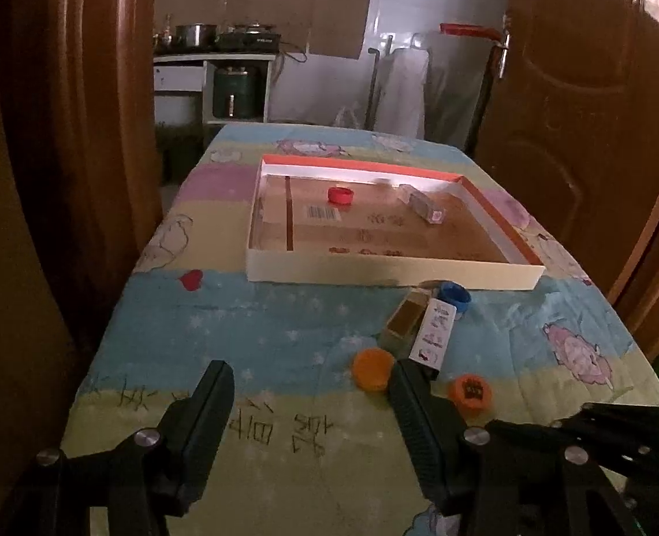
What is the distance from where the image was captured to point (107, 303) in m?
0.258

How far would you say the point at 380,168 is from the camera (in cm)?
48.3

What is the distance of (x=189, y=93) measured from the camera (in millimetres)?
1732

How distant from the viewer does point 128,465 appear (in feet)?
0.198

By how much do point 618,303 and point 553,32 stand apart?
0.751 metres

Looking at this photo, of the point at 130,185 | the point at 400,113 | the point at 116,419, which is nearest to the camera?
the point at 116,419

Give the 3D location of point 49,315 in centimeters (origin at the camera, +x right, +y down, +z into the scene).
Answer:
(-17.9, 3.0, 17.5)

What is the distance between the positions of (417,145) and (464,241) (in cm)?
40.1

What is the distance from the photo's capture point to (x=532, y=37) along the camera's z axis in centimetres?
79.7

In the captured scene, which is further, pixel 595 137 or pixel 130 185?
pixel 595 137

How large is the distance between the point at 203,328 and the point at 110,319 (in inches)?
3.09

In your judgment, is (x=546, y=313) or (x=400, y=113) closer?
(x=546, y=313)

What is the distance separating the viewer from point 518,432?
0.170 meters

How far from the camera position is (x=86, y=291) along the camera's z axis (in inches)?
9.27

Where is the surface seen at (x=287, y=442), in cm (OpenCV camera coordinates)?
(-2.3, 10.0, 18.7)

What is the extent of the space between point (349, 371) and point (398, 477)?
0.081 m

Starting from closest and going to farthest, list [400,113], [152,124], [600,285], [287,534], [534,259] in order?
[287,534]
[152,124]
[534,259]
[600,285]
[400,113]

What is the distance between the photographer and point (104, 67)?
7.74 inches

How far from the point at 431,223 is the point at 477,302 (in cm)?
13.6

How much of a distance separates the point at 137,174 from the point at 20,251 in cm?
16.7

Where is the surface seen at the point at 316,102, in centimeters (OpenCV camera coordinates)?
(-7.6, -104.5, 206.7)

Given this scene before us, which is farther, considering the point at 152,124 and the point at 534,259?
the point at 534,259

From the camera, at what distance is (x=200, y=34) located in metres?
1.446
